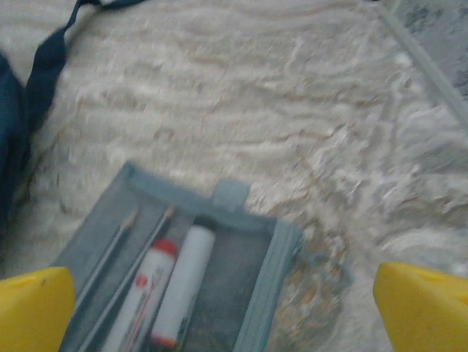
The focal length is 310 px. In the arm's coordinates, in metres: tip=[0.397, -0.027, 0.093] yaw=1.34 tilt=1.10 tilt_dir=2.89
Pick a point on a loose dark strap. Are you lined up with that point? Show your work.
Loose dark strap: at (46, 63)
Where the gripper would land if it went straight down: (219, 324)
Error right in the picture ≈ -0.149 m
Error up in the picture ≈ 0.195 m
Picture right, in the arm's axes = (cos(yaw), sin(yaw)) = (cos(1.34), sin(1.34)) = (0.229, 0.973)
Picture up, in the arm's axes = (-sin(yaw), cos(yaw)) = (-0.973, 0.229)
Move = error right × picture right + error up × picture up = -0.149 × (0.229, 0.973) + 0.195 × (-0.973, 0.229) = (-0.224, -0.100) m
New position = tip + move = (0.397, -0.027) + (-0.224, -0.100) = (0.173, -0.127) m
Length of the move = √((-0.224)² + (-0.100)²) = 0.245 m
Lined up (within 0.02 m)? 0.245 ≥ 0.02, so no
